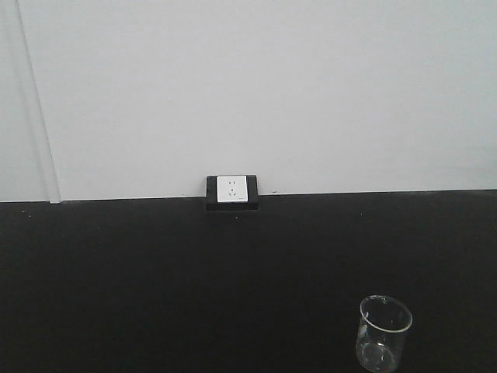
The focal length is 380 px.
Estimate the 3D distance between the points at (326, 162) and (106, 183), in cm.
63.6
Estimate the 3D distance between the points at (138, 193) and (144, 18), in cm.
46.9
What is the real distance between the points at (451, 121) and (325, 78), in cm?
38.7
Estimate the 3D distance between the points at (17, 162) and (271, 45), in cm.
75.4
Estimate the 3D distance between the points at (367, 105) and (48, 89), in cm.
84.2
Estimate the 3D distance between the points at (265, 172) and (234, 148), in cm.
11.4
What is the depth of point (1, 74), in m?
0.945
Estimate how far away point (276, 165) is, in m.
1.100
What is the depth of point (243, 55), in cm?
96.8
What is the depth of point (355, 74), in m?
1.007
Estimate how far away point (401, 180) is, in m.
1.153
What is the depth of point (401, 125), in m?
1.080
